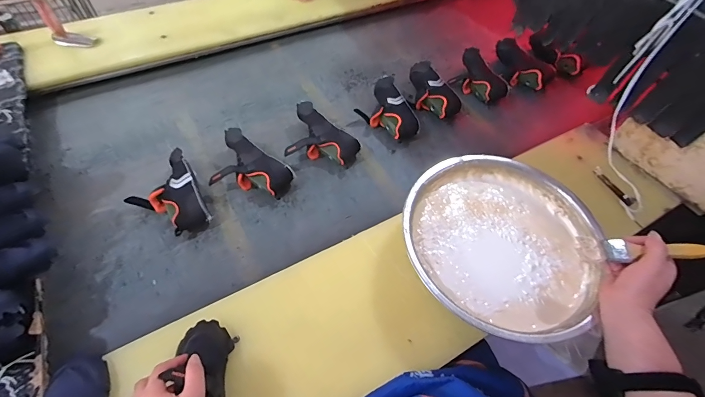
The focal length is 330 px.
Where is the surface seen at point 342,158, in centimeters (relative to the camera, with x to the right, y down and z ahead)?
(-2.4, -9.4, 78.4)

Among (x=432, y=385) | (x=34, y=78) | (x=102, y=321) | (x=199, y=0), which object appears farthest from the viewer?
(x=199, y=0)

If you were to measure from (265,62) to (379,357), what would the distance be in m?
0.909

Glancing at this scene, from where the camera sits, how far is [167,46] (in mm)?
1021

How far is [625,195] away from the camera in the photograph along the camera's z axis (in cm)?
72.8

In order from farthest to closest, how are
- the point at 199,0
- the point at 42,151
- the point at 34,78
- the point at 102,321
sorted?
the point at 199,0, the point at 34,78, the point at 42,151, the point at 102,321

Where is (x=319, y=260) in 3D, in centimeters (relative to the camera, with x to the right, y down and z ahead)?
(-5.9, 11.0, 58.8)

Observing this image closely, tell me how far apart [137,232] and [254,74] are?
1.881ft

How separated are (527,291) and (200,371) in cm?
49.7

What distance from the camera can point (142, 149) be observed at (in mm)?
797

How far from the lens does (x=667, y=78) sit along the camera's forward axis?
2.336 feet

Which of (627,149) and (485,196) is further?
(627,149)

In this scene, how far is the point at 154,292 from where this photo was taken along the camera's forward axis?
614 mm

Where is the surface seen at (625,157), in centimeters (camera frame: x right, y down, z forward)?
(65.9, -10.0, 80.6)

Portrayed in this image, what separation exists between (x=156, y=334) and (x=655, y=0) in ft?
3.586

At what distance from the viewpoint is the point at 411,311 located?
0.566 metres

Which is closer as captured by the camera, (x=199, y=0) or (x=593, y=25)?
(x=593, y=25)

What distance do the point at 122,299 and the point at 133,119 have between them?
50.9 centimetres

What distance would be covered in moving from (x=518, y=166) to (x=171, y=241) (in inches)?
27.82

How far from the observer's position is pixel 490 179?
26.39 inches

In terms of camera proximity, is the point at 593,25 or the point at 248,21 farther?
the point at 248,21

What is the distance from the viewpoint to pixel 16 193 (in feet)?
2.006

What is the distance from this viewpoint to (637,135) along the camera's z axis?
0.759 metres
